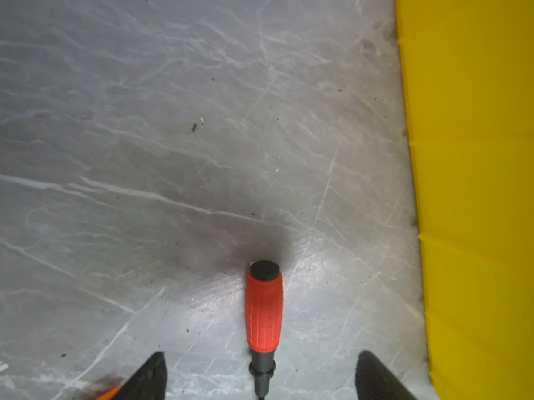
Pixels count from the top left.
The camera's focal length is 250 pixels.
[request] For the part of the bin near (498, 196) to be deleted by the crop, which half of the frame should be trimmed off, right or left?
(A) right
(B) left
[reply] (A)
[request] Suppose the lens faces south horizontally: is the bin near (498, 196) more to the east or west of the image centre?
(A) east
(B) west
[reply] (B)
